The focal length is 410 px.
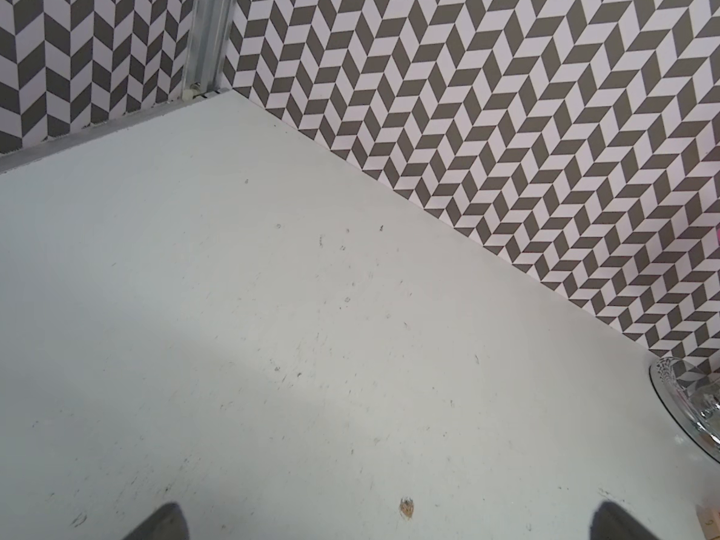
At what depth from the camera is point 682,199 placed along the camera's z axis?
1.630 ft

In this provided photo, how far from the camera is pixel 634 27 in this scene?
43.2cm

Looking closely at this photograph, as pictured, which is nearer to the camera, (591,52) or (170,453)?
(170,453)

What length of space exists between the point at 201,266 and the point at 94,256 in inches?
2.58

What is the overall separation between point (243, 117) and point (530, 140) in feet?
1.16

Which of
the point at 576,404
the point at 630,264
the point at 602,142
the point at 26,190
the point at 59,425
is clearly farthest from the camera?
the point at 630,264

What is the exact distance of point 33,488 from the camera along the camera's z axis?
177 millimetres

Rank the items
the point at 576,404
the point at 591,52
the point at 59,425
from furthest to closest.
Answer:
1. the point at 591,52
2. the point at 576,404
3. the point at 59,425

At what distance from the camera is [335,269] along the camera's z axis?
0.38 metres

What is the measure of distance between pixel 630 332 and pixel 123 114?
73.1 centimetres

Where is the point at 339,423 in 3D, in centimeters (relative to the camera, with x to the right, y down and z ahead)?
(-1.2, 9.5, 26.2)

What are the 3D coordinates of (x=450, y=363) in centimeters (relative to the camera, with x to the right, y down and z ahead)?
(8.3, 7.9, 35.4)

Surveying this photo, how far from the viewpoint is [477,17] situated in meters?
0.46

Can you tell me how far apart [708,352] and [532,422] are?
1.465 feet

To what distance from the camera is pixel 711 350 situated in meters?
0.58

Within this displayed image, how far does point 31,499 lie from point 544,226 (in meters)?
0.56

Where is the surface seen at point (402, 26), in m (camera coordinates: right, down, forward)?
(0.054, -0.260, 0.483)

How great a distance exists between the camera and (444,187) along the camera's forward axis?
1.831ft

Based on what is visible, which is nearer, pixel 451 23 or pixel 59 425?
pixel 59 425

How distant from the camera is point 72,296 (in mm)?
248

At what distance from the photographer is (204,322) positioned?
274mm

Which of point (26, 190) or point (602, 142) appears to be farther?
point (602, 142)

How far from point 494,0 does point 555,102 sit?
126mm
